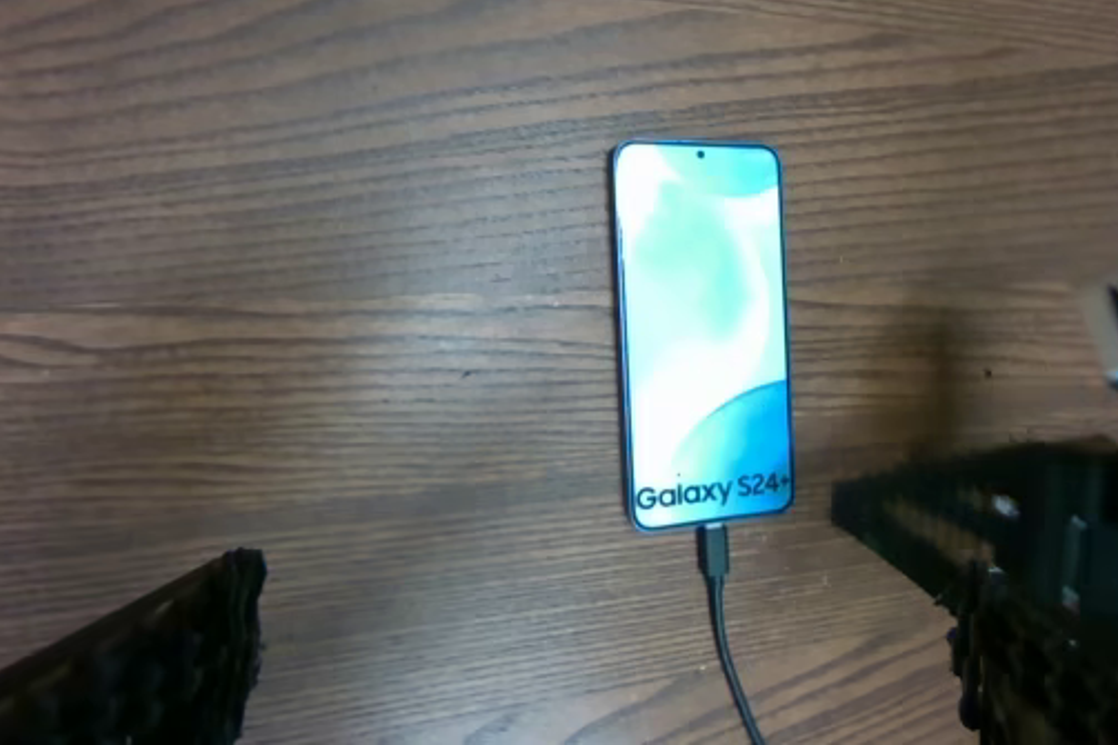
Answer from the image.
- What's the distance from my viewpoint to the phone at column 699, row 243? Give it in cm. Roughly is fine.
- Approximately 30 centimetres.
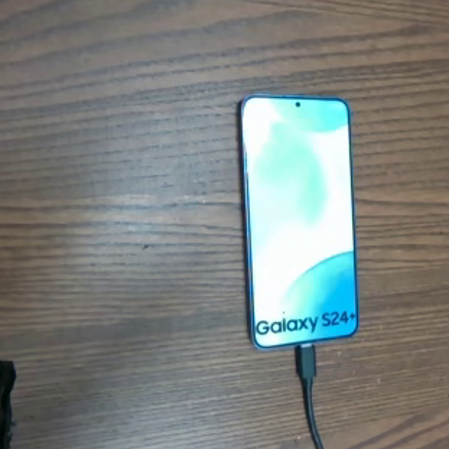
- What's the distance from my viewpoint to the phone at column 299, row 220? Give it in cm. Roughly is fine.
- Approximately 30 centimetres.
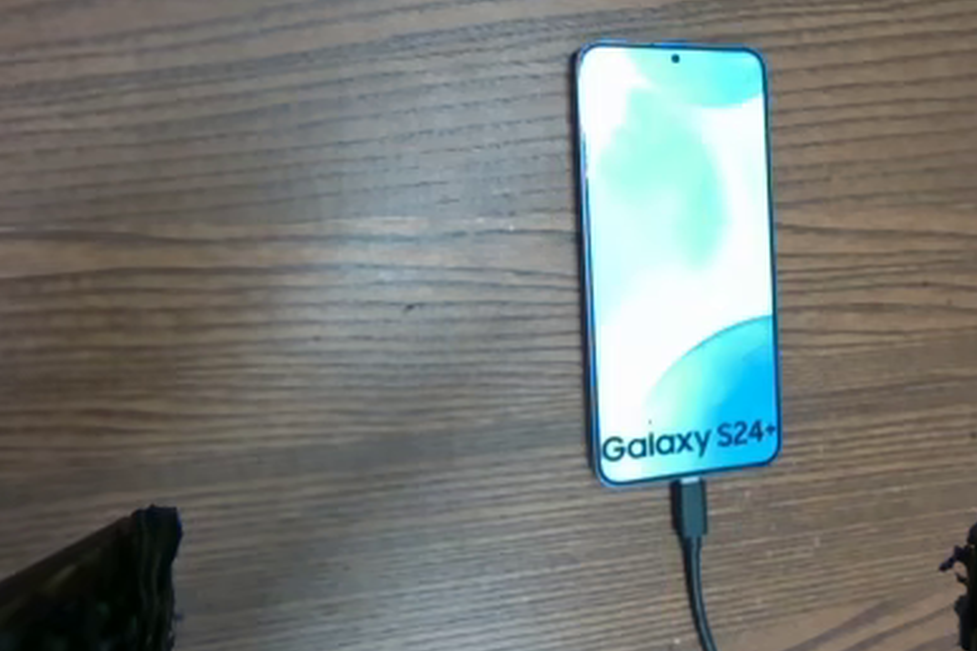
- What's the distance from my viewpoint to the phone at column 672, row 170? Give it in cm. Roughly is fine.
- Approximately 30 centimetres.
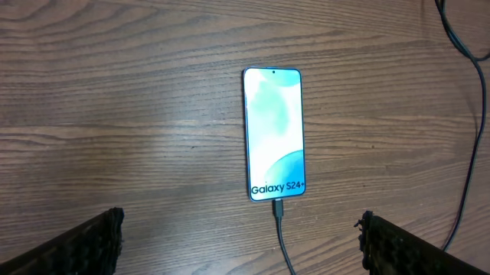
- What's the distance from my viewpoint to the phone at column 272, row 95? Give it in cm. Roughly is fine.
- Approximately 30 centimetres.
